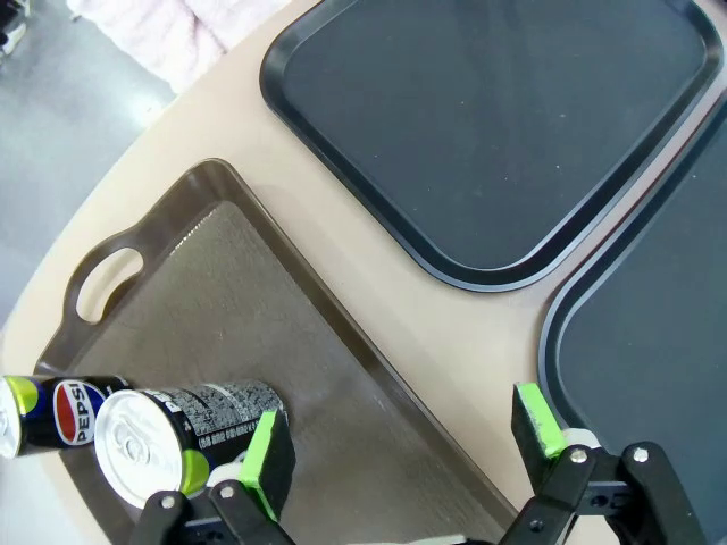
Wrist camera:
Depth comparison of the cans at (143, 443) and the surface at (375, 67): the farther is the surface at (375, 67).
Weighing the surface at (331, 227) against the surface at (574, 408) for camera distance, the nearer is the surface at (574, 408).
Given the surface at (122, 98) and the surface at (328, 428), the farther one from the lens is the surface at (122, 98).
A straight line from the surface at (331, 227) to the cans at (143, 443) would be 0.17 meters long.
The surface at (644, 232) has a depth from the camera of 0.22 meters.
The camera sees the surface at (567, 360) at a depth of 0.22 meters.
